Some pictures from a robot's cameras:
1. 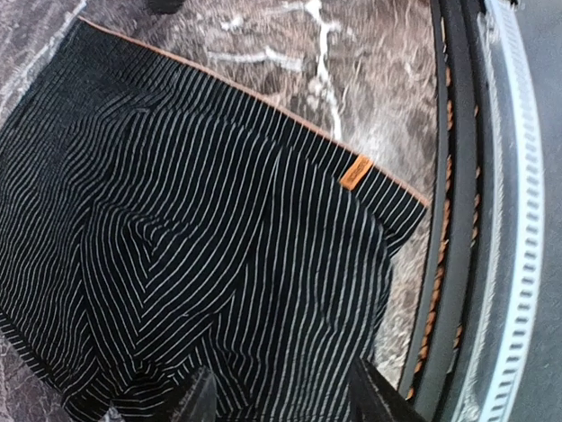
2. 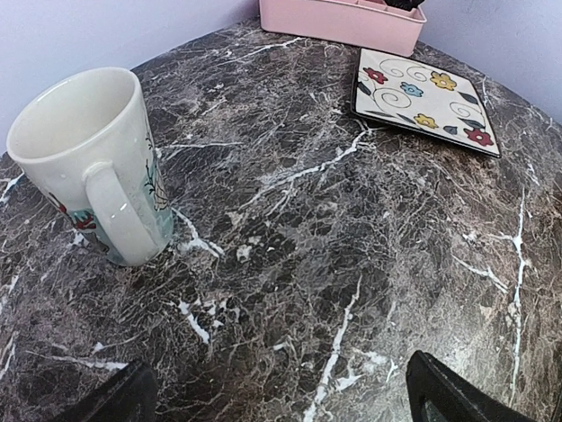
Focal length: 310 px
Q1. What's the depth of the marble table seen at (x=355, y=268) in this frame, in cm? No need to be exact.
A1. Maybe 25 centimeters.

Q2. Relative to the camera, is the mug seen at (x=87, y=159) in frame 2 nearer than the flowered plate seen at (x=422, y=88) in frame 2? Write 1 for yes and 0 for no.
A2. 1

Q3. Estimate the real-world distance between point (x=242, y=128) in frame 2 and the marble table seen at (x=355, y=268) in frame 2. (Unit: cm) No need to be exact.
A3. Around 20 centimeters.

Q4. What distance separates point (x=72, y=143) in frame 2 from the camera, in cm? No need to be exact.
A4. It's about 19 centimeters away.

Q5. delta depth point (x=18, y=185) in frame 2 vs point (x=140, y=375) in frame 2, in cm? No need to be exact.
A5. Approximately 20 centimeters.

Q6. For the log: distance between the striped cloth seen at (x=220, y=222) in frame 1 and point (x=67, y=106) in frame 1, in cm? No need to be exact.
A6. About 15 centimeters, straight-line.

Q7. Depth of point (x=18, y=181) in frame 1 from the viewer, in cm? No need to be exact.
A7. Point (x=18, y=181) in frame 1 sits about 17 centimeters away.

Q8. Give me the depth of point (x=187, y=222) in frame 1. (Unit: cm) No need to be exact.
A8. 17 centimeters or so.

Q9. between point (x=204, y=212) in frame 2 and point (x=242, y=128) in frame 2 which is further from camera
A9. Point (x=242, y=128) in frame 2 is the farther one.

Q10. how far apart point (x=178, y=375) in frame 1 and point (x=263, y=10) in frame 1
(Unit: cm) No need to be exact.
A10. About 27 centimeters, straight-line.

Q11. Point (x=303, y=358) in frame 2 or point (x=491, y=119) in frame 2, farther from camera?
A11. Farther: point (x=491, y=119) in frame 2

